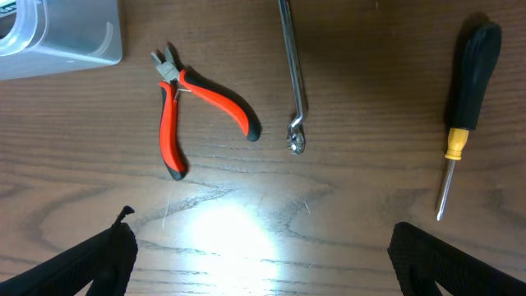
<question>Which way should the camera turn, left or right, for the black-and-yellow screwdriver near x=482, y=45 to leave the frame before whatever is at the centre of the current view does?
(A) left (B) right</question>
<answer>(A) left</answer>
<question>In a mirror-image copy of the picture, is the black-and-yellow screwdriver near x=482, y=45 farther left than the pliers near x=209, y=90?
(A) yes (B) no</question>
<answer>(A) yes</answer>
<question>In pixel coordinates with the origin at the top-left and y increasing downward, which has the larger y value: the pliers near x=209, y=90 or the black-and-yellow screwdriver near x=482, y=45?
(A) the black-and-yellow screwdriver (B) the pliers</question>
<answer>(B) the pliers</answer>
